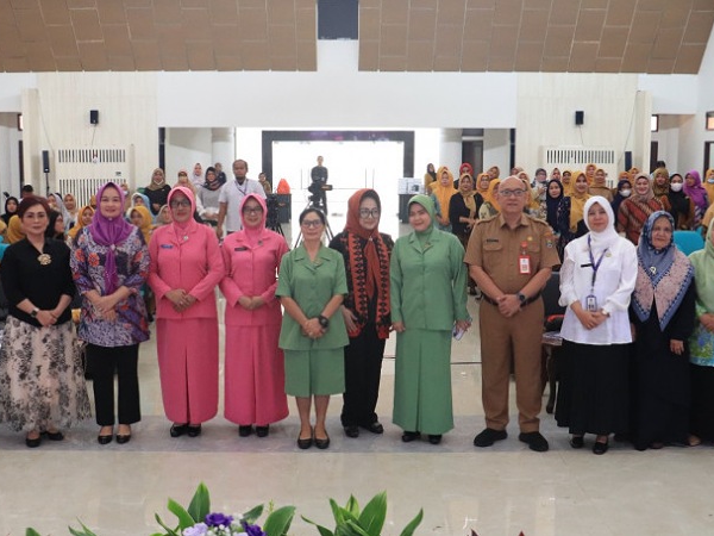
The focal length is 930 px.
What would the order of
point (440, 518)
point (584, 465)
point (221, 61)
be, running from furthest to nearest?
point (221, 61) > point (584, 465) > point (440, 518)

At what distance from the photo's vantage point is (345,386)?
551 centimetres

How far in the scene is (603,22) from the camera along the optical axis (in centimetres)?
1463

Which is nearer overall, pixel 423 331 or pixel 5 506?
pixel 5 506

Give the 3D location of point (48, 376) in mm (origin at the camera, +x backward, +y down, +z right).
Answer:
(-5282, 614, -1740)

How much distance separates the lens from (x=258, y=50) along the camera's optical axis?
14.9 meters

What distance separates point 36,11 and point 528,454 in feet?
39.8

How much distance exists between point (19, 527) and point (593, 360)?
9.97ft

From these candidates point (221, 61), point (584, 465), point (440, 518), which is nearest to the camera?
point (440, 518)

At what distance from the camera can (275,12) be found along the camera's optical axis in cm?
1441

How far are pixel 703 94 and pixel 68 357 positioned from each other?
41.4 ft

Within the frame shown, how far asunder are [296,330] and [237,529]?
328 cm

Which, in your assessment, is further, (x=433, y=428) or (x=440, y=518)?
(x=433, y=428)

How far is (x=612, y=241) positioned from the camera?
5094mm

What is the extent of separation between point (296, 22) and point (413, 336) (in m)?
10.1

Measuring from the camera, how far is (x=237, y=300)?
533 cm

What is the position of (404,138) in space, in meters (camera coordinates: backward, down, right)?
(-21.74, -3.01, 1.10)

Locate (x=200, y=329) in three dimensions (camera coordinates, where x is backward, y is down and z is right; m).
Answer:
(-5.44, 0.36, -0.91)

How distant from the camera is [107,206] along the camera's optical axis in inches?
203

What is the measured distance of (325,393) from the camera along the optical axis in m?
5.32

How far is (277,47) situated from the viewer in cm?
1487

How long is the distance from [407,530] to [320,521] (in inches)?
88.5

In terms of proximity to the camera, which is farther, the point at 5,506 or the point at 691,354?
the point at 691,354
